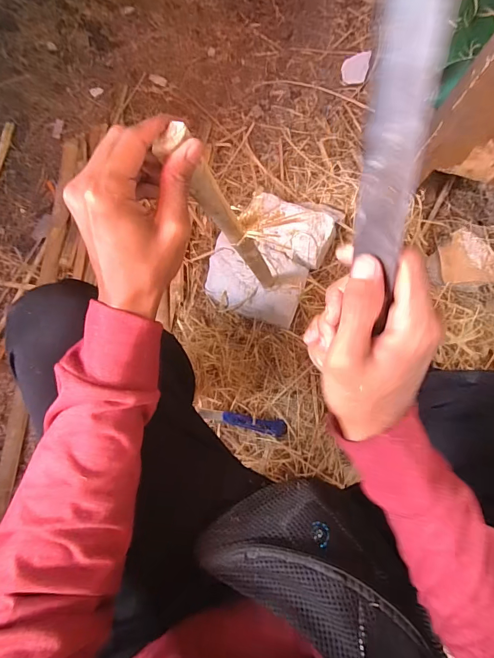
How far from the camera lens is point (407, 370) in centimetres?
21.9

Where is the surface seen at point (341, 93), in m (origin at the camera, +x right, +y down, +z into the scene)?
(0.246, -0.614, 0.996)

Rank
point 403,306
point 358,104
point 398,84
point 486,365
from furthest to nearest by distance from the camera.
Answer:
1. point 358,104
2. point 486,365
3. point 403,306
4. point 398,84

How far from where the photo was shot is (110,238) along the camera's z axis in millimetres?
243

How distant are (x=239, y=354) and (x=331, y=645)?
0.54m

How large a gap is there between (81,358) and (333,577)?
0.26 metres

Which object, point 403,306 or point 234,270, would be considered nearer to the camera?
point 403,306

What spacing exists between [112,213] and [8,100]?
3.352 ft

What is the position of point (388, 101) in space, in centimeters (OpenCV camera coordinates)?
(6.5, -10.5, 17.6)

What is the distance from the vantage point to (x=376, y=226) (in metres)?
0.21

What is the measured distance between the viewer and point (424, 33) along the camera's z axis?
0.16m

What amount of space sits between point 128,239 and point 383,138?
0.16m

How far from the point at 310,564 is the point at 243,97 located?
104.8 centimetres

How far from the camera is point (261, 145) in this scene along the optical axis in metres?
0.95

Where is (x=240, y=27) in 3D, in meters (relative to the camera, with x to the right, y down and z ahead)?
(-0.017, -0.830, 1.052)

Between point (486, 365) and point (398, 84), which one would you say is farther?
point (486, 365)

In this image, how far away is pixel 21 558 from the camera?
264mm

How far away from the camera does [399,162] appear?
0.610 ft

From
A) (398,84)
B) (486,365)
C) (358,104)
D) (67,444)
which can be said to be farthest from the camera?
(358,104)

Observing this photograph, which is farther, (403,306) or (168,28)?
(168,28)

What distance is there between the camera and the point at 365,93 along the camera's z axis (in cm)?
99.9

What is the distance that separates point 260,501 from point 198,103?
975mm

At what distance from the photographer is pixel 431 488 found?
0.24 m
